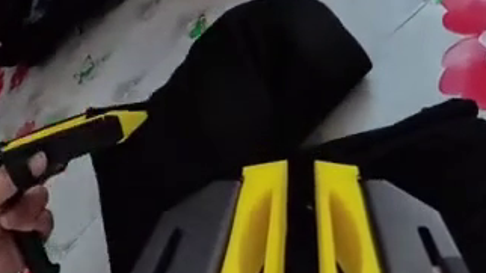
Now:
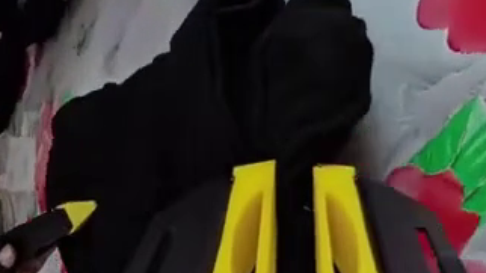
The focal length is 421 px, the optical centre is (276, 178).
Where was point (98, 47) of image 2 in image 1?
[110, 79]
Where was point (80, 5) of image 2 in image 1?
[88, 39]
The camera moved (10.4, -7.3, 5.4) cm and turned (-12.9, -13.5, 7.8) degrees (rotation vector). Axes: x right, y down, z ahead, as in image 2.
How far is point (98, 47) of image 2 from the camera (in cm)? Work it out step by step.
Same point in image 1: (110, 79)
Lens distortion: too large to triangulate
Estimated depth ≈ 50.8 cm
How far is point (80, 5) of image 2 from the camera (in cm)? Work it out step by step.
Same point in image 1: (88, 39)
Lens distortion: too large to triangulate
Estimated depth ≈ 58.9 cm
